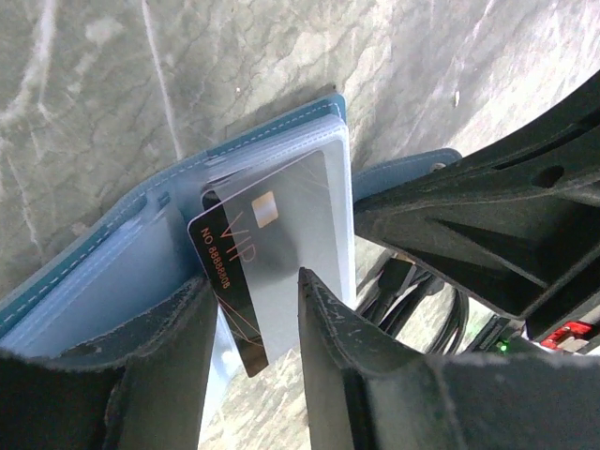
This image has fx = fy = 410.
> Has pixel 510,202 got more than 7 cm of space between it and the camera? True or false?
true
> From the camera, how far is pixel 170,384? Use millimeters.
81
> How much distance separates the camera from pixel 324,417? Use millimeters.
77
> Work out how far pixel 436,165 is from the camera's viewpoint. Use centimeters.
19.3
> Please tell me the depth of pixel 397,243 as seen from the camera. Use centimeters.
17.9
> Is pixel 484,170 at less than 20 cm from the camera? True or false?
true
